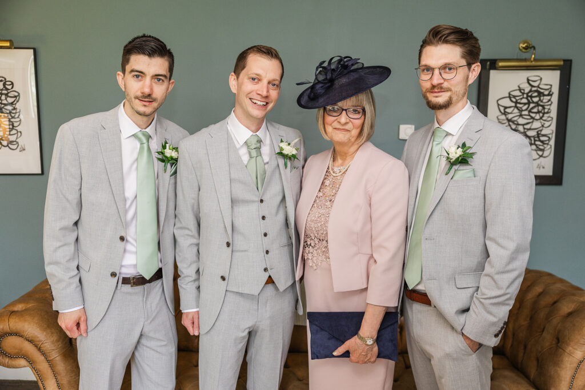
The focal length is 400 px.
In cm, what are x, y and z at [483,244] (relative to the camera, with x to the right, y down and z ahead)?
(78, 20, 163)

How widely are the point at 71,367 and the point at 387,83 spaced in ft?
8.68

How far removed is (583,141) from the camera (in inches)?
113

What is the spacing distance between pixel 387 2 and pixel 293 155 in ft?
5.12

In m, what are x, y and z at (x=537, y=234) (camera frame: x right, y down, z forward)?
(1.82, 0.30, 2.97)

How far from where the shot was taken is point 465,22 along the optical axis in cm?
281

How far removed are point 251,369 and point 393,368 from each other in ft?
2.28

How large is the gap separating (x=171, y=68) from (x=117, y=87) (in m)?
1.20

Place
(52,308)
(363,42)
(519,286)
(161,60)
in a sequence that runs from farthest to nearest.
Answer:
(363,42), (52,308), (161,60), (519,286)

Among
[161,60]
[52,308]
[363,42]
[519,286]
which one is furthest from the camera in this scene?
[363,42]

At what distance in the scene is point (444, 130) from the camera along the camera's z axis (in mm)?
1765

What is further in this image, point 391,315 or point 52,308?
point 52,308

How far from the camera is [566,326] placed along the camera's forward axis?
2018mm

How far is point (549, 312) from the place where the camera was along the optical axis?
7.21 feet

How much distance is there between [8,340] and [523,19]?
3.73 meters

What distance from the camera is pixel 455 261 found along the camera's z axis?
1.64m

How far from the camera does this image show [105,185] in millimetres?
1803

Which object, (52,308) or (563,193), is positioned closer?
(52,308)

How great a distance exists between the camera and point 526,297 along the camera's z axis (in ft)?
7.98

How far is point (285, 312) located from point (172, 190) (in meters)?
0.82

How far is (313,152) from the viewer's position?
3.02 meters

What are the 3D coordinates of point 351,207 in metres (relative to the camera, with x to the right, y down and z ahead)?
(0.26, 0.06, 1.79)

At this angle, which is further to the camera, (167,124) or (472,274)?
(167,124)
